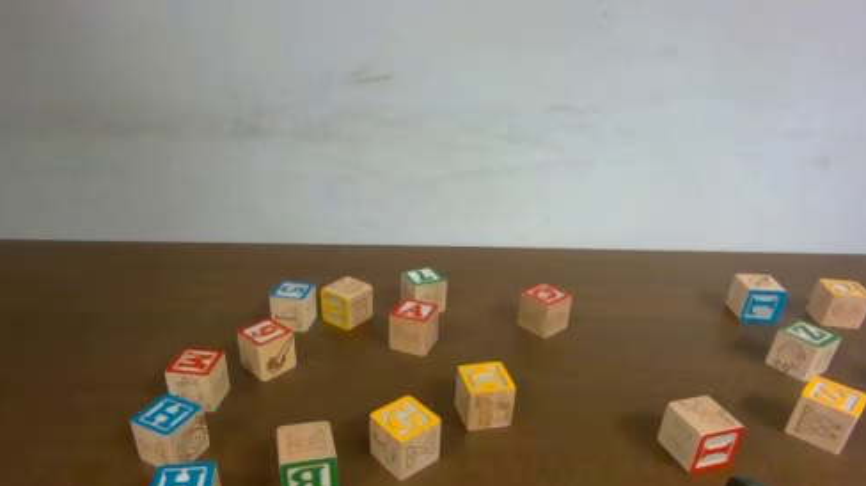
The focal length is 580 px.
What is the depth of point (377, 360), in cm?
43.5
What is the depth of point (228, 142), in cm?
57.7
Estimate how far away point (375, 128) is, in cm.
56.5
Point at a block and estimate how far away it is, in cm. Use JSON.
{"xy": [403, 423], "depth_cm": 32.8}
